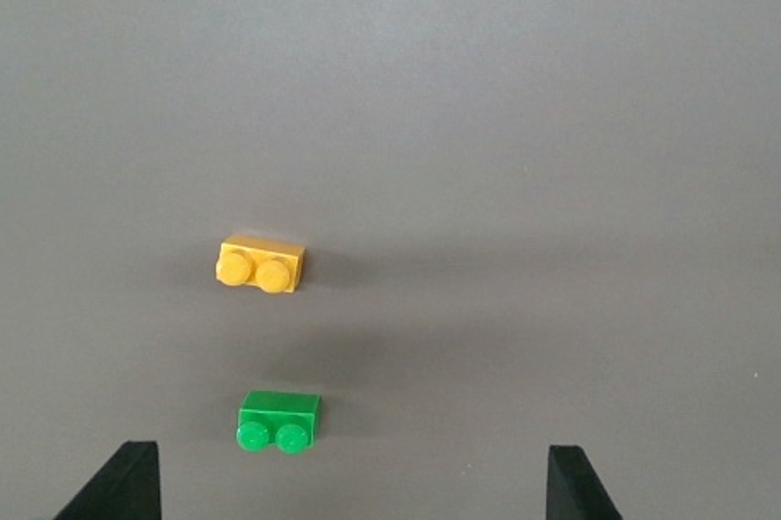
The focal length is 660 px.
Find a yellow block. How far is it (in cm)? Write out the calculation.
Location: (266, 264)
Endpoints: (219, 258), (300, 271)
Size in the image = √((300 - 219)² + (271 - 258)²) = 82 px
Actual size ≈ 6.3 cm
Distance from the camera = focal length · actual size / size in the image = 660 · 6.3 / 82 = 50.7 cm
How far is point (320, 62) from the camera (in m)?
0.54
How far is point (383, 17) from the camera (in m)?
0.53
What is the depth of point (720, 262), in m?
0.57
